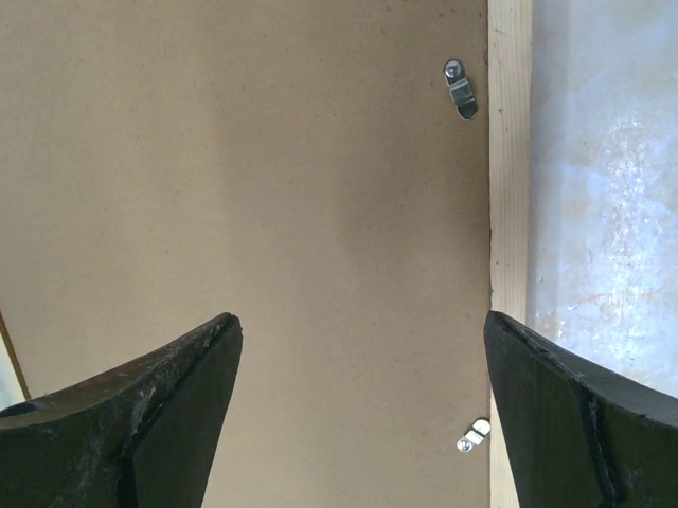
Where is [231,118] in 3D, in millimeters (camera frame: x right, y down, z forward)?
(-51, -66, 225)

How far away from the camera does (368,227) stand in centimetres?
21.7

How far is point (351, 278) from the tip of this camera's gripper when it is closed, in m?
0.081

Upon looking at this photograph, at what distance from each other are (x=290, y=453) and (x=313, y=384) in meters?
0.056

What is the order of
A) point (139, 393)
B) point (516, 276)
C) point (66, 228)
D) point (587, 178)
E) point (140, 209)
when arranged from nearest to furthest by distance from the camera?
point (139, 393)
point (587, 178)
point (516, 276)
point (140, 209)
point (66, 228)

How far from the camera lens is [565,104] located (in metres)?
0.171

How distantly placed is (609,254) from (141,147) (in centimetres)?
23.4

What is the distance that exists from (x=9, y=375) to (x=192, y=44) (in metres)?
0.287

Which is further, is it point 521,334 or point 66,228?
point 66,228

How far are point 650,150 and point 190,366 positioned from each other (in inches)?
6.93

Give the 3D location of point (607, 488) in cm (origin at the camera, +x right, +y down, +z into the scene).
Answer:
(4.3, 3.8, 7.0)

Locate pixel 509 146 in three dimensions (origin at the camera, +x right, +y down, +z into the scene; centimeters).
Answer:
(7.0, -4.4, 18.3)

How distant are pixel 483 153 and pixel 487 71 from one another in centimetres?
3.2

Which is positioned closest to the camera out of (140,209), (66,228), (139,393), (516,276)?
(139,393)

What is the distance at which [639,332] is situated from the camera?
18.6cm

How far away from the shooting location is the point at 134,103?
0.797 feet

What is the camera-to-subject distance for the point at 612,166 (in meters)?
0.171

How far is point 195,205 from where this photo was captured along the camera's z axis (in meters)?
0.249

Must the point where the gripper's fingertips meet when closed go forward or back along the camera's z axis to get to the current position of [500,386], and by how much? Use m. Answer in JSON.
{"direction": "back", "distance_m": 0.020}

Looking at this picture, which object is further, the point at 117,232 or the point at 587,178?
the point at 117,232

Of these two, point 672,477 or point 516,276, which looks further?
point 516,276

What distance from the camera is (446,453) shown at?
241 millimetres

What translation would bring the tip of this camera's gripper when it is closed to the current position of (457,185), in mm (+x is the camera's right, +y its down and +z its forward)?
(44, -51, 48)

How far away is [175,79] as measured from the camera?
0.230 metres

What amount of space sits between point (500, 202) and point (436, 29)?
0.075 m

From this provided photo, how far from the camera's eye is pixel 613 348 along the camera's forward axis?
0.192 m

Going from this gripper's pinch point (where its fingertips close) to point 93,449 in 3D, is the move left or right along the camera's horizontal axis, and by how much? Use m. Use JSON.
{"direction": "left", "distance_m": 0.045}
